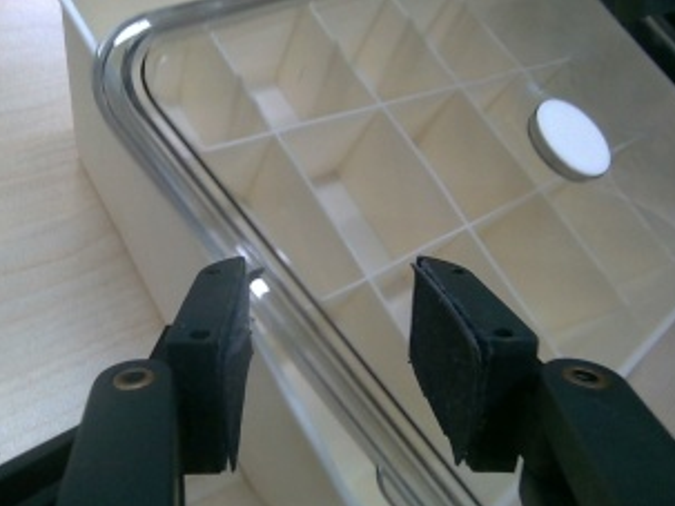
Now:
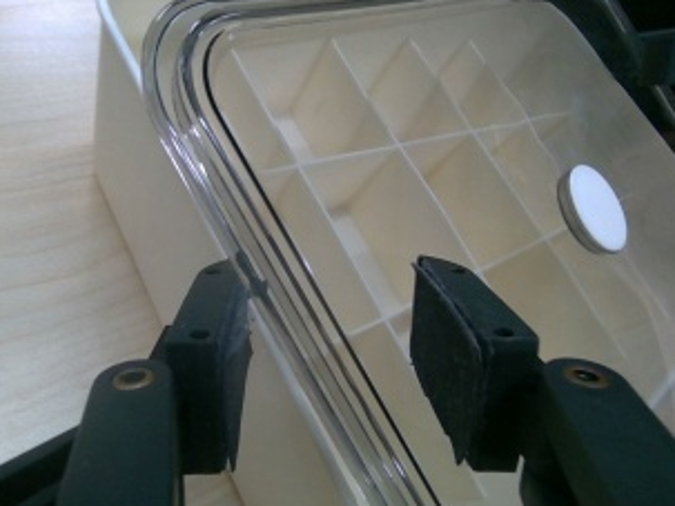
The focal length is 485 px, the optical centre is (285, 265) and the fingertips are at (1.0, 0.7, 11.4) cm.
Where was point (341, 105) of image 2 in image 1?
[323, 69]
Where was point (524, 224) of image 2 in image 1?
[518, 176]
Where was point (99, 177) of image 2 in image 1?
[83, 161]
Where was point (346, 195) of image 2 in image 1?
[335, 159]
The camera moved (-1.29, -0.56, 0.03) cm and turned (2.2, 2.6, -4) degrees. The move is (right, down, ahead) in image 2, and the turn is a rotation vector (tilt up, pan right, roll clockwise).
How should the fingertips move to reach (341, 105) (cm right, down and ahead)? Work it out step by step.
In image 1: (323, 69)
Lens distortion: small
With the camera's turn undone = (323, 69) rotated by (-2.2, -2.6, 4) degrees = (313, 93)
Parallax in x = 313 − 341 = -28 px
Pixels from centre = 313 − 285 = 28 px
Depth = (focal length × move right − pixels from centre × move ahead) ÷ parallax = (485 × (-1.29) − 28 × 0.03) ÷ (-28) = (-625.65 − 0.84) ÷ (-28) = -626.49 ÷ (-28) = 22.4 cm
Right of the camera = (x − centre x) × depth ÷ focal length = (341 − 285) × 22.4 ÷ 485 = 2.6 cm
Down from the camera = (y − centre y) × depth ÷ focal length = (105 − 265) × 22.4 ÷ 485 = -7.4 cm
Offset = (right, down, depth) − fingertips = (2.6, -7.4, 22.4) − (1.0, 0.7, 11.4) = (1.6, -8.1, 11.0) cm
Between the fingers? no
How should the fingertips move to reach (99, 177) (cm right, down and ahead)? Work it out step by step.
In image 1: (83, 161)
Lens distortion: small
With the camera's turn undone = (83, 161) rotated by (-2.2, -2.6, 4) degrees = (66, 164)
Parallax in x = 66 − 99 = -33 px
Pixels from centre = 66 − 285 = -219 px
Depth = (focal length × move right − pixels from centre × move ahead) ÷ parallax = (485 × (-1.29) − (-219) × 0.03) ÷ (-33) = (-625.65 − (-6.57)) ÷ (-33) = -619.08 ÷ (-33) = 18.8 cm
Right of the camera = (x − centre x) × depth ÷ focal length = (99 − 285) × 18.8 ÷ 485 = -7.2 cm
Down from the camera = (y − centre y) × depth ÷ focal length = (177 − 265) × 18.8 ÷ 485 = -3.4 cm
Offset = (right, down, depth) − fingertips = (-7.2, -3.4, 18.8) − (1.0, 0.7, 11.4) = (-8.2, -4.1, 7.4) cm
Between the fingers? no
